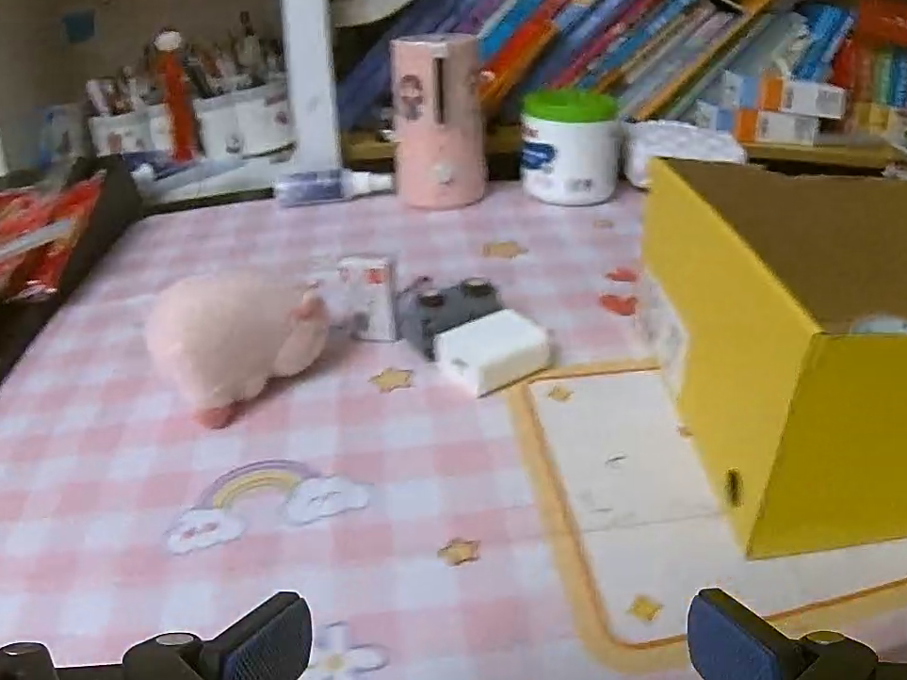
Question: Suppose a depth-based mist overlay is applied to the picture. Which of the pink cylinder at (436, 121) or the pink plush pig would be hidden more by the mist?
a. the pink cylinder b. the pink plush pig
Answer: a. the pink cylinder

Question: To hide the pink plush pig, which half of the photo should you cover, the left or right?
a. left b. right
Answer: a. left

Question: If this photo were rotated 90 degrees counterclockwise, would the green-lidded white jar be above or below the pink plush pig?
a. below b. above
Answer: b. above

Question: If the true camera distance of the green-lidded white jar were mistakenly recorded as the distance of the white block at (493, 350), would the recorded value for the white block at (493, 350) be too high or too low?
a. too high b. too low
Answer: a. too high

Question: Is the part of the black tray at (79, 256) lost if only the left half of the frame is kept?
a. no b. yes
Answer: a. no

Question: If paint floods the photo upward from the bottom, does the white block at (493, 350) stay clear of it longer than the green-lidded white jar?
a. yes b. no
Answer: b. no

